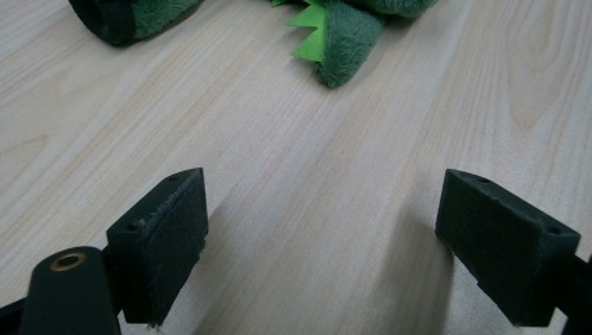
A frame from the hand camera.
Camera distance of the plush garment located at (345, 34)? Reply in plain English.
In camera coordinates, the plush garment located at (345, 34) has a depth of 12.4 centimeters.
How far back from the lens is the spot at pixel (321, 64)? Reply in plain English.
The spot at pixel (321, 64) has a depth from the camera of 12.8 centimeters.
Say whether the spot at pixel (175, 130) sits closer to the lens than the spot at pixel (550, 53) does.
Yes
How far away does the spot at pixel (256, 69) sit from the point where this was shot? Reply in plain English.
The range from the camera to the spot at pixel (256, 69) is 13.8 centimeters.
What's the z-distance of the spot at pixel (390, 83) from the camera? Reply in plain English.
The distance from the camera to the spot at pixel (390, 83) is 13.4 centimeters.
Give an estimate of the distance between the spot at pixel (175, 130) and the plush garment located at (345, 34). Reply in plain English.
The real-world distance between the spot at pixel (175, 130) and the plush garment located at (345, 34) is approximately 8.0 centimeters.
